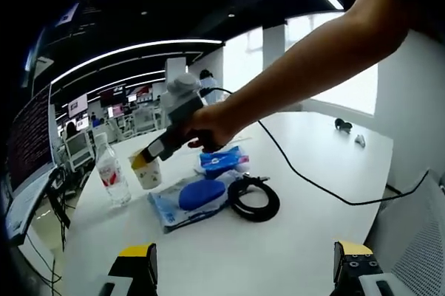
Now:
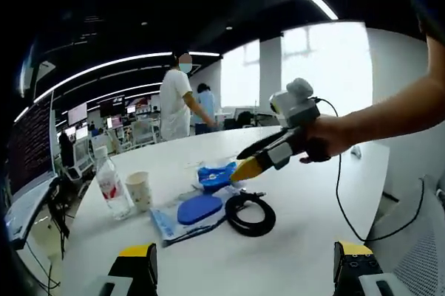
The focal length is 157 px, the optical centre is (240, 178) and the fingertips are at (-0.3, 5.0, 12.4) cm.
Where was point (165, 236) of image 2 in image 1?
[166, 222]
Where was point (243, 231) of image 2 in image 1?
[246, 216]
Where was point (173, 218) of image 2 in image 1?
[174, 203]
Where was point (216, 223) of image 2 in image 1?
[218, 208]
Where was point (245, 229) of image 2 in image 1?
[248, 214]
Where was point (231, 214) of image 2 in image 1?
[234, 198]
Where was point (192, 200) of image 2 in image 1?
[194, 184]
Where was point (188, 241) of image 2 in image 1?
[190, 226]
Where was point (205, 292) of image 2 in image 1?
[207, 280]
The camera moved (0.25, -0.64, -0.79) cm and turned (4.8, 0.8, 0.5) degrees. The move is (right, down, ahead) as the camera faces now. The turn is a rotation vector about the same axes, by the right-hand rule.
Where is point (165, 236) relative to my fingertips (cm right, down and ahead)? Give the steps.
In image 1: (166, 222)
Lens distortion: too large to triangulate
Depth: about 25.1 cm
Right of the camera: about -13.8 cm
Down from the camera: about 10.6 cm
From the fingertips = (right, down, depth) - fingertips = (-13.8, 10.6, 25.1) - (-0.3, 5.0, 12.4) = (-13.5, 5.6, 12.7) cm
Between the fingers? no
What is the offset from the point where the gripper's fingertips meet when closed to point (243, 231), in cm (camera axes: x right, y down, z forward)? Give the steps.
In image 1: (246, 216)
Lens distortion: small
With the camera's turn undone = (246, 216) rotated by (-4.8, -0.8, -0.5) degrees = (244, 230)
Shift in x = 244 - 243 = 1 px, too small to triangulate
Depth: about 27.9 cm
Right of the camera: about 0.6 cm
Down from the camera: about 9.7 cm
From the fingertips = (right, down, depth) - fingertips = (0.6, 9.7, 27.9) - (-0.3, 5.0, 12.4) = (0.9, 4.7, 15.5) cm
Between the fingers? no
